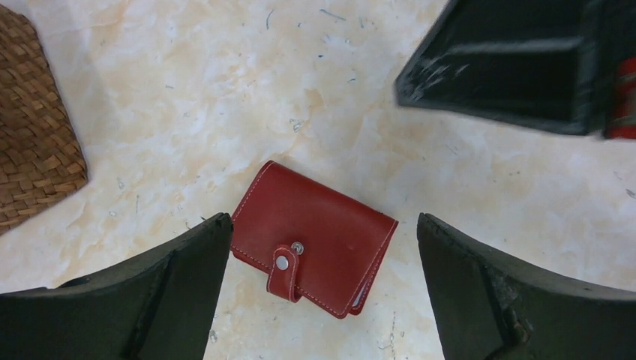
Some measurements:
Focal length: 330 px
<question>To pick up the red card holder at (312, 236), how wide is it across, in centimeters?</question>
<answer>10.7 cm</answer>
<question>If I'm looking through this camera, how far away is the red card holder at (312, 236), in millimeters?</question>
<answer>225 mm</answer>
